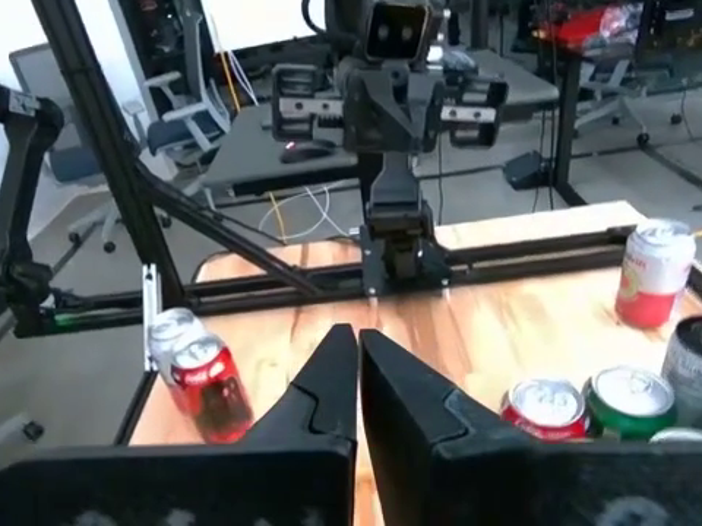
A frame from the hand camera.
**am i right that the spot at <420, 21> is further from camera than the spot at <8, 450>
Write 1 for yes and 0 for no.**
0

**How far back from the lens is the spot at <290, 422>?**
0.06 m

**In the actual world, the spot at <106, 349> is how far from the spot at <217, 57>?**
1.84 m

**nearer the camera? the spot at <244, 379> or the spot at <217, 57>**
The spot at <244, 379>

